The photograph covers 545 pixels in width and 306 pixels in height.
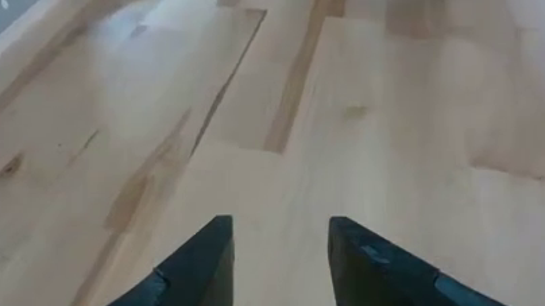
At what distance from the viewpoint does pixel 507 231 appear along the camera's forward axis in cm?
18.5

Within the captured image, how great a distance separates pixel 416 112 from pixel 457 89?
1.46 inches

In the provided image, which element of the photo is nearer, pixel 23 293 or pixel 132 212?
pixel 23 293

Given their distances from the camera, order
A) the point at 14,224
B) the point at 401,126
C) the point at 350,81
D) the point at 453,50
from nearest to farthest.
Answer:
1. the point at 14,224
2. the point at 401,126
3. the point at 350,81
4. the point at 453,50

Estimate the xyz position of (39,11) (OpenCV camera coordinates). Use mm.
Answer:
(-182, -111, 328)

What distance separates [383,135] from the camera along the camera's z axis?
0.748 ft

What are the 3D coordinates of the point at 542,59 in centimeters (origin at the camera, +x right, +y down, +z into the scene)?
(17.0, -5.9, 28.7)

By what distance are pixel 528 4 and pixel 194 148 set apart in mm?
290

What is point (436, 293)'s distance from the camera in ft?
0.225

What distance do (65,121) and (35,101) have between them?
0.098 ft

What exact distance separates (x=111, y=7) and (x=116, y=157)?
0.583 ft

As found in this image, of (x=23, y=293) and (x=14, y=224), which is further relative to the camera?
(x=14, y=224)

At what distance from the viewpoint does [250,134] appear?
22.6 centimetres

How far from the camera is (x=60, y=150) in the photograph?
8.36 inches

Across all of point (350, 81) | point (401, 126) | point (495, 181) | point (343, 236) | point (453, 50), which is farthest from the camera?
point (453, 50)

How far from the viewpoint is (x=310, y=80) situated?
264mm

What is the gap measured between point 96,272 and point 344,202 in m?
0.106

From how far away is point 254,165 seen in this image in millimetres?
209

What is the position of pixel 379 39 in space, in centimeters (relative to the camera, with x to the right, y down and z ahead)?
(7.2, -7.7, 30.2)

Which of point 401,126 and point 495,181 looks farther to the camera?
point 401,126

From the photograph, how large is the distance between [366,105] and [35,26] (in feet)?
0.801

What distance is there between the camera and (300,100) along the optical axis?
24.9 centimetres

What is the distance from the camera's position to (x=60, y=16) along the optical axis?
1.055 feet
